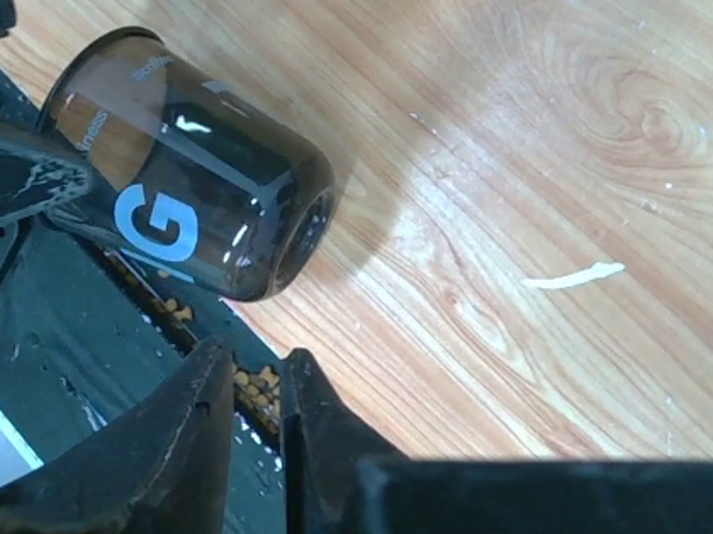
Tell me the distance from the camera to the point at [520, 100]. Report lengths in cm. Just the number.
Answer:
26.5
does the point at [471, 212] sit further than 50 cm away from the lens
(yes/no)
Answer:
No
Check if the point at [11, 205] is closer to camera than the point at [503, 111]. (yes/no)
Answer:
Yes
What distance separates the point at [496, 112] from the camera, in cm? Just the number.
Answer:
26.8
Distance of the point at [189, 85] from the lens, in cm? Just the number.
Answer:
24.9
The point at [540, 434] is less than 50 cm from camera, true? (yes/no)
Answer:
Yes
